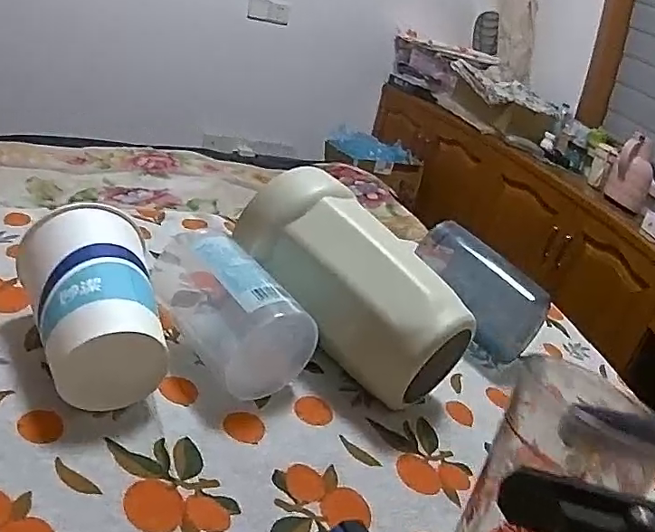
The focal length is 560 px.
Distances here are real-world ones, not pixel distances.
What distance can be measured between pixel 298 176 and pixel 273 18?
2039 millimetres

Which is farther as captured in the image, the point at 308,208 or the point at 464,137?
the point at 464,137

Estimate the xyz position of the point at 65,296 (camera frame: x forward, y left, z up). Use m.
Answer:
(0.215, 0.109, -0.010)

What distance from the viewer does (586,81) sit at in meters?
1.955

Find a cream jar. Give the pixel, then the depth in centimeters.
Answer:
(351, 299), 28.7 centimeters

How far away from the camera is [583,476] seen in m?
0.145

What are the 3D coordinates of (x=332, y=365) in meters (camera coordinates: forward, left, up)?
(0.322, -0.003, -0.057)

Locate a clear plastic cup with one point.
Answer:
(243, 326)

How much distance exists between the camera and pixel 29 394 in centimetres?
22.1

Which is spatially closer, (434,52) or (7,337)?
(7,337)

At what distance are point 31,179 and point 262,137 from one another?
1398 millimetres

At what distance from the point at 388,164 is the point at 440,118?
0.961 feet

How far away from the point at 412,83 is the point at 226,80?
77.7 centimetres

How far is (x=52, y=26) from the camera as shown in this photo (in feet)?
5.741

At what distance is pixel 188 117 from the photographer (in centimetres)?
217.5

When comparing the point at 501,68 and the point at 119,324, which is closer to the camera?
the point at 119,324

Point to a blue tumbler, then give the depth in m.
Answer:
(488, 299), 0.386 m

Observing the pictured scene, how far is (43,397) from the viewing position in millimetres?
223

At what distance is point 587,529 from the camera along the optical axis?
132 mm

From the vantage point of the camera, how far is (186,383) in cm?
26.6
